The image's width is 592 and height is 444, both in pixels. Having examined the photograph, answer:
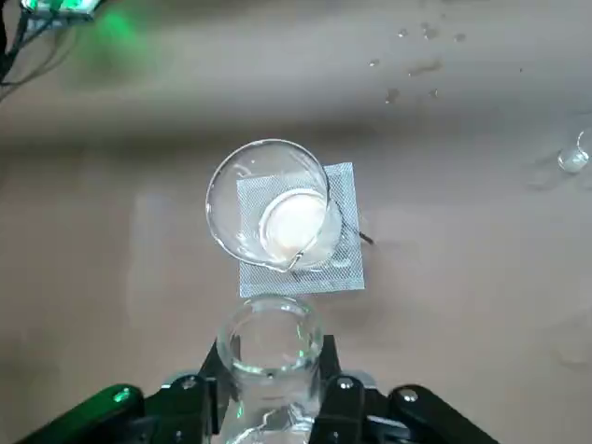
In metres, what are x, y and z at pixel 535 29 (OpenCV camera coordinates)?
(0.318, -0.256, 0.477)

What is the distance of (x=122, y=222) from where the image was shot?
57.1 cm

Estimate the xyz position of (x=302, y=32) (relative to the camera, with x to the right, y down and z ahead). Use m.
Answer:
(0.009, -0.294, 0.558)

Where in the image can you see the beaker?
(236, 200)

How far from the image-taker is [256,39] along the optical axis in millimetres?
576

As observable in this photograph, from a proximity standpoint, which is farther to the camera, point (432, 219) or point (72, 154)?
point (72, 154)

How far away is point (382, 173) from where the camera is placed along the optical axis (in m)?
0.489

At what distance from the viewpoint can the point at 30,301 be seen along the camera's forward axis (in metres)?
0.584

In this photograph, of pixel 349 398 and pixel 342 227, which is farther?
pixel 342 227

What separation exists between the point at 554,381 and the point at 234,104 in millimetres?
552

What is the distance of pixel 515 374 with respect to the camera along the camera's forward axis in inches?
16.15

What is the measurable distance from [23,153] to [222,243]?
601 mm

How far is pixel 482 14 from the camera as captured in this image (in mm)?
497

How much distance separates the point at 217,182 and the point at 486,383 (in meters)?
0.384

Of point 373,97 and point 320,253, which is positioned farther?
point 373,97

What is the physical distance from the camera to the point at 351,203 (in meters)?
0.358

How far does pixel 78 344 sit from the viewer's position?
54.9 cm

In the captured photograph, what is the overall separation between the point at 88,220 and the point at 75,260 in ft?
0.221
